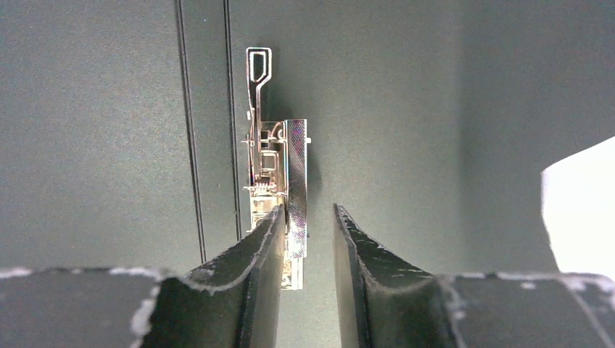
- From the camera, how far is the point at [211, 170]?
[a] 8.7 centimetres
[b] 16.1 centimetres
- b
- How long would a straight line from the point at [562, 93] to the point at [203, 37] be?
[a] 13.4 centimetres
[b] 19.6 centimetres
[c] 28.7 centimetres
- b
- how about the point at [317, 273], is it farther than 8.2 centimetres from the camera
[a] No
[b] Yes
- b
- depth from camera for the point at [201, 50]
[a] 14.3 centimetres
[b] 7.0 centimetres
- a
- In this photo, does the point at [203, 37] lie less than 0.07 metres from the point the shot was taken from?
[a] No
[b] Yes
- a
